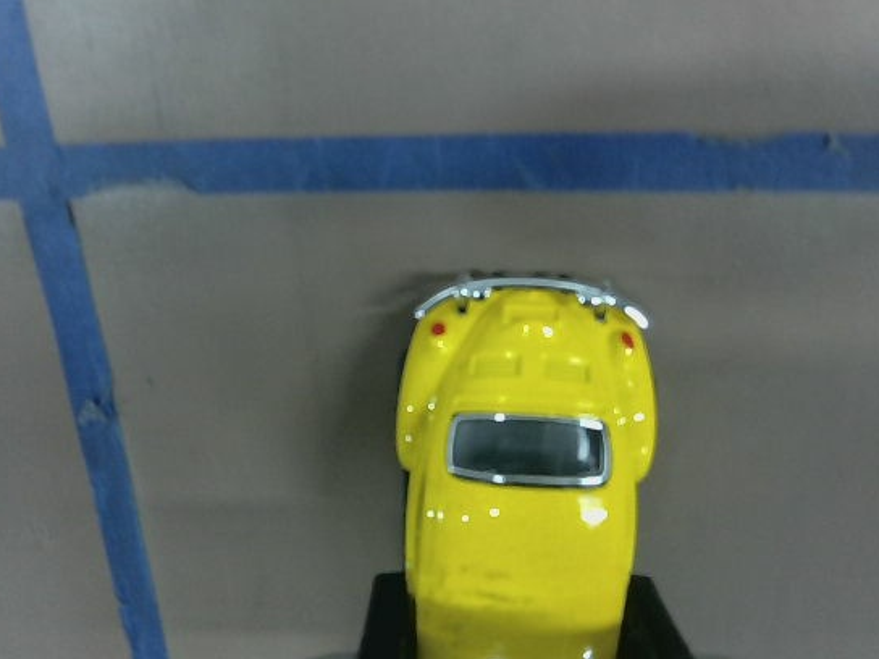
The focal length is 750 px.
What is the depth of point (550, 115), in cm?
13.5
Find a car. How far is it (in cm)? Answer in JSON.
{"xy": [529, 396], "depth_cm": 12.9}
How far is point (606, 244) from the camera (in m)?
0.143
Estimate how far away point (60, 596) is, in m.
0.187
